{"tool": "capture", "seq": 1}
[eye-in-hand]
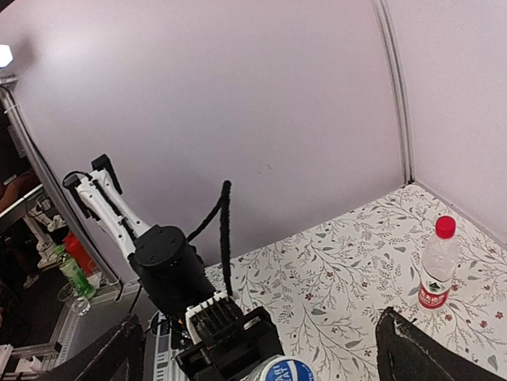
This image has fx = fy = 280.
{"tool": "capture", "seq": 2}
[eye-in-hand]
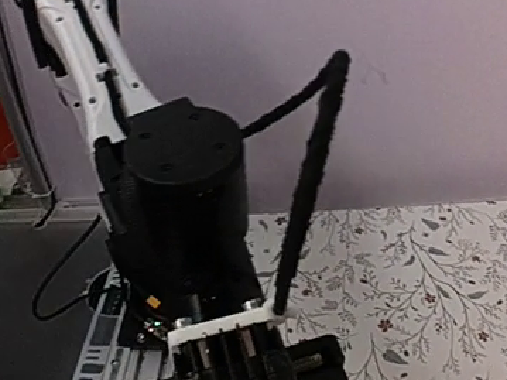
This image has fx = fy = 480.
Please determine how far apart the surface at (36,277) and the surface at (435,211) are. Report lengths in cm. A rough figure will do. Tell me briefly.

About 64 centimetres apart.

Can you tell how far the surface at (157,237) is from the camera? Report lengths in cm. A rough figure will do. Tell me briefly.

22 centimetres, roughly.

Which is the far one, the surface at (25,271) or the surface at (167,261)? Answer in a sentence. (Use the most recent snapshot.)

The surface at (25,271) is the farther one.

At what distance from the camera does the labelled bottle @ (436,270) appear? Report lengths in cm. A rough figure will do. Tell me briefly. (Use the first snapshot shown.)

Around 36 centimetres.

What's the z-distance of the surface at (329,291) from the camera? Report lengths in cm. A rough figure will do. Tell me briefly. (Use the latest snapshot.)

Looks like 63 centimetres.

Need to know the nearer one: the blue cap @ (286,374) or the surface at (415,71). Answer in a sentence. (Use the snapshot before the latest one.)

The blue cap @ (286,374) is the nearer one.

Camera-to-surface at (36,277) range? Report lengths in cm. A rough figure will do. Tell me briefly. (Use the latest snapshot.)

Somewhere near 69 centimetres.

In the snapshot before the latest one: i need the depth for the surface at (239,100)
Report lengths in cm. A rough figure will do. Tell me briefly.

67 centimetres or so.

